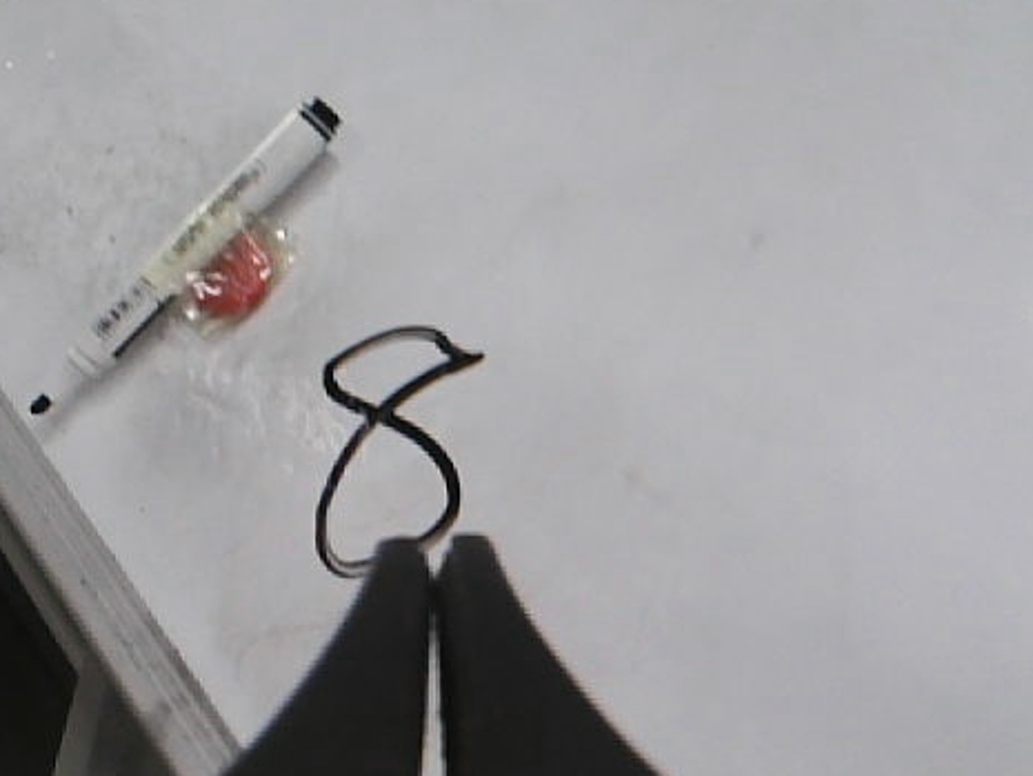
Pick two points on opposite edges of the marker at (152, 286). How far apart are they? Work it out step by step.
Actual size ≈ 13.9 cm
Opposite edges: (29, 410), (330, 109)
Size in pixels = √((330 − 29)² + (410 − 109)²) = 426 px
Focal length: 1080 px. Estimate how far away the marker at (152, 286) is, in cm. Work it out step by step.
Depth = focal length × actual size / size in pixels = 1080 × 13.9 / 426 = 35.2 cm
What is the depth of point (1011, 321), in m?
0.278
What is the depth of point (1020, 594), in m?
0.255
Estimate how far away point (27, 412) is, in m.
0.373
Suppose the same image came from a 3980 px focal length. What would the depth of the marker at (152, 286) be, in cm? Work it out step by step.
Depth = focal length × actual size / size in pixels = 3980 × 13.9 / 426 = 129.9 cm
